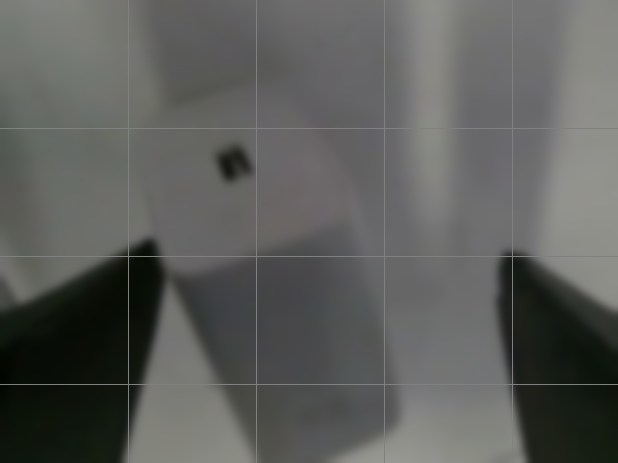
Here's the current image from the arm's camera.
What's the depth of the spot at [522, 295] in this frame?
12 centimetres.
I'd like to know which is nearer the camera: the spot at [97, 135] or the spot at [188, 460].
The spot at [97, 135].
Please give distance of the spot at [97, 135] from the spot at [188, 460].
13 centimetres.
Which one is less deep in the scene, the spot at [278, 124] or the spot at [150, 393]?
The spot at [278, 124].
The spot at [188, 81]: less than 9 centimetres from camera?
No.
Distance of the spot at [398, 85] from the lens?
14 centimetres.
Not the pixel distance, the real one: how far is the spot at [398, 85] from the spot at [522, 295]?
5 centimetres.
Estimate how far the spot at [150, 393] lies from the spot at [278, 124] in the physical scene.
12 centimetres.
